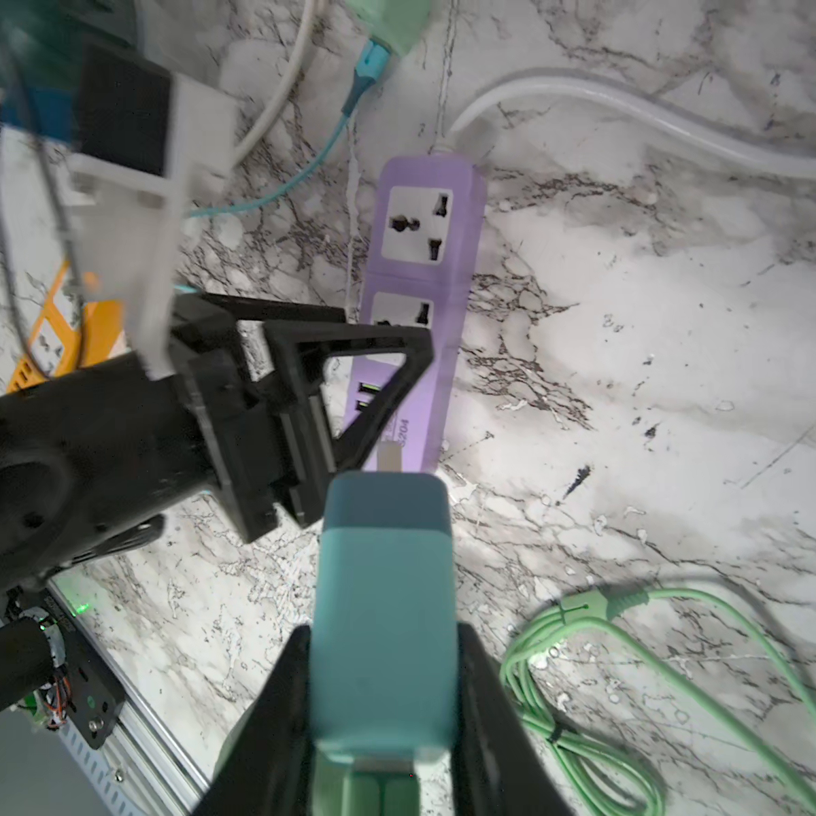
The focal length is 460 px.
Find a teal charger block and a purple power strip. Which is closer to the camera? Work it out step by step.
Teal charger block: at (381, 658), depth ≈ 7.7 cm
Purple power strip: at (431, 194), depth ≈ 22.5 cm
Compare the depths: 7.7 < 22.5
Closer: teal charger block
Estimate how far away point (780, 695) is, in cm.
20.3
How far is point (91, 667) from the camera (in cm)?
41.1
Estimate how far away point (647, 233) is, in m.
0.213
